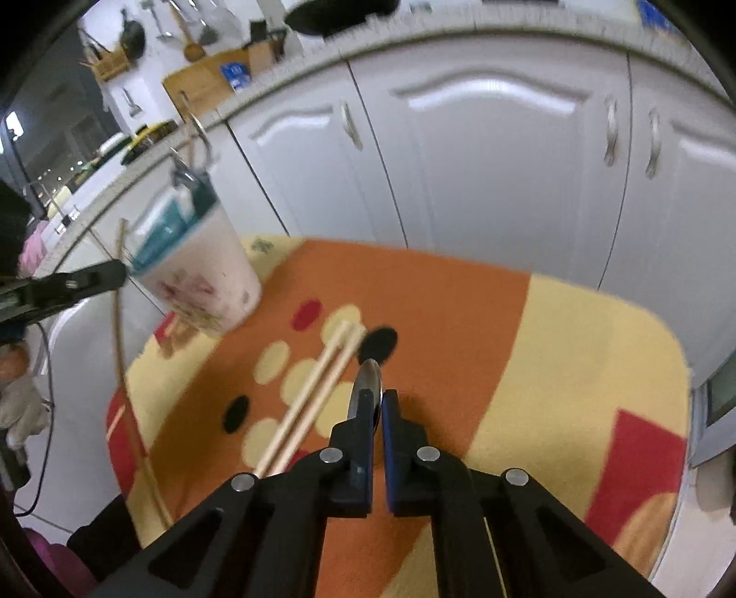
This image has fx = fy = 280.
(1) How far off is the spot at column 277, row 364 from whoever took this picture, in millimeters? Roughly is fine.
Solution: 227
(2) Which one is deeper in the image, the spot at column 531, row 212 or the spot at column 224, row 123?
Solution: spot at column 224, row 123
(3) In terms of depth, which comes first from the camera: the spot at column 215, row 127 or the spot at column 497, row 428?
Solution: spot at column 497, row 428
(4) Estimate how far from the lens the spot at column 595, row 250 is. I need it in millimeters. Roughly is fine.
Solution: 370
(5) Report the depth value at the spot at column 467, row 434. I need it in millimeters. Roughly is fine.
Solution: 150
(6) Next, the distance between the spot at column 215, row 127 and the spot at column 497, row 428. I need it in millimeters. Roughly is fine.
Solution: 888
